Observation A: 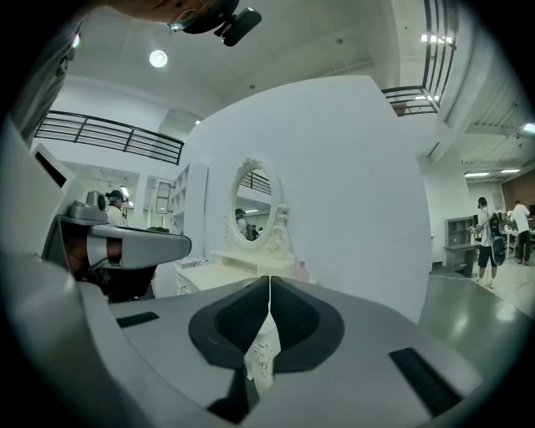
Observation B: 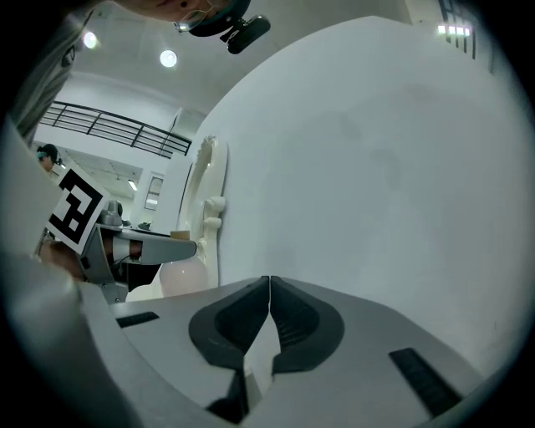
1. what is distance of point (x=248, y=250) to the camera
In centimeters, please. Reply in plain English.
Its depth is about 26.5 cm.
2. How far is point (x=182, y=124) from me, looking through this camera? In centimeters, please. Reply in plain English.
Close to 361.7 cm.
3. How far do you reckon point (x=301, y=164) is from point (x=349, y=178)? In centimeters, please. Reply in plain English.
About 9.1 cm apart.
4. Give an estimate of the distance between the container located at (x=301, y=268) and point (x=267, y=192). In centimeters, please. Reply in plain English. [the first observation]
roughly 56.2 cm
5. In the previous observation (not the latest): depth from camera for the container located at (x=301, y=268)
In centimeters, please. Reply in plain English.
63.8 cm from the camera.
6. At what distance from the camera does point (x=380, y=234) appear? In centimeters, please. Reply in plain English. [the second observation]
I'd estimate 11.2 cm.
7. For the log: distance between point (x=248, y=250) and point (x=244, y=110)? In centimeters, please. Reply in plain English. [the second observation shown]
roughly 65.2 cm
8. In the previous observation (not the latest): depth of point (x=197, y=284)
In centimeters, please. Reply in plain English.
56.5 cm or so.
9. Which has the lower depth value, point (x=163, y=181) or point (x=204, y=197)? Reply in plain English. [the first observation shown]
Point (x=204, y=197) is nearer the lens.
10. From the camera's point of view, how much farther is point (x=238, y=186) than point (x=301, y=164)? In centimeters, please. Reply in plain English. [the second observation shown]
Just about 14.3 cm.
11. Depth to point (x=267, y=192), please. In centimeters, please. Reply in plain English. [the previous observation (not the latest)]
90.6 cm from the camera.
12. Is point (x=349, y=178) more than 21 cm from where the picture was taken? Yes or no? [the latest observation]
No
